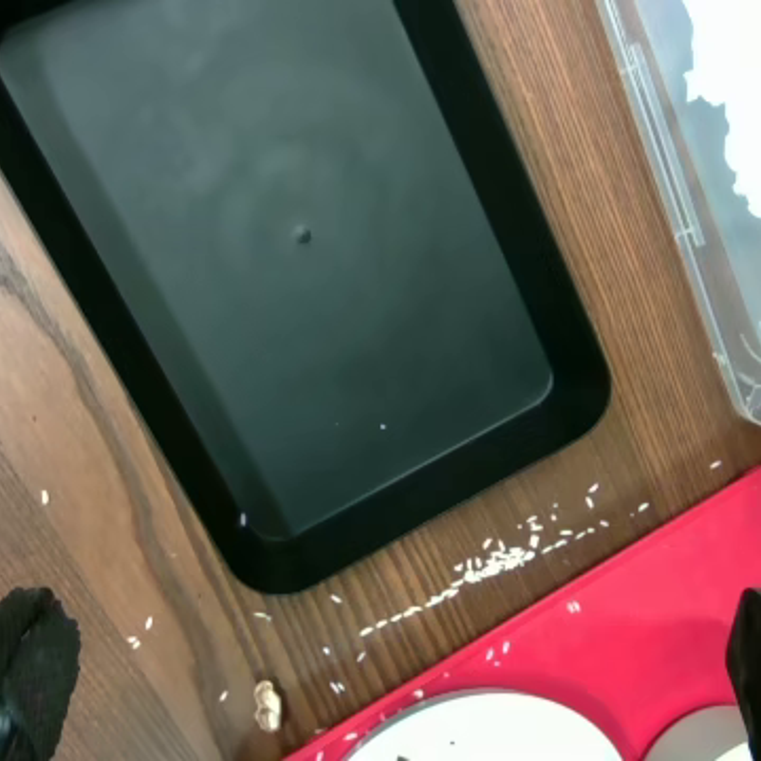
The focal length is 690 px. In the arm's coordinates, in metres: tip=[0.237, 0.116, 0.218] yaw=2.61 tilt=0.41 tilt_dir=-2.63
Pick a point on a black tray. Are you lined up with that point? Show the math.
Black tray: pixel (254, 146)
Where the gripper would land: (296, 402)
Error right in the image ≈ -0.018 m
Error up in the image ≈ 0.115 m
Image right, in the arm's axes = (cos(yaw), sin(yaw)) = (cos(2.61), sin(2.61)) = (-0.862, 0.507)
Image up, in the arm's axes = (-sin(yaw), cos(yaw)) = (-0.507, -0.862)
Move = error right × image right + error up × image up = -0.018 × (-0.862, 0.507) + 0.115 × (-0.507, -0.862) = (-0.043, -0.108) m
New position = tip + move = (0.237, 0.116) + (-0.043, -0.108) = (0.194, 0.008) m
Length of the move = √((-0.043)² + (-0.108)²) = 0.116 m
Lined up (within 0.02 m)? 0.116 ≥ 0.02, so no
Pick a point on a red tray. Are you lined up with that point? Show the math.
Red tray: pixel (616, 647)
Where the gripper would land: (296, 402)
Error right in the image ≈ 0.171 m
Error up in the image ≈ -0.139 m
Image right, in the arm's axes = (cos(yaw), sin(yaw)) = (cos(2.61), sin(2.61)) = (-0.862, 0.507)
Image up, in the arm's axes = (-sin(yaw), cos(yaw)) = (-0.507, -0.862)
Move = error right × image right + error up × image up = 0.171 × (-0.862, 0.507) + (-0.139) × (-0.507, -0.862) = (-0.077, 0.207) m
New position = tip + move = (0.237, 0.116) + (-0.077, 0.207) = (0.160, 0.323) m
Length of the move = √((-0.077)² + 0.207²) = 0.221 m
Lined up (within 0.02 m)? 0.221 ≥ 0.02, so no
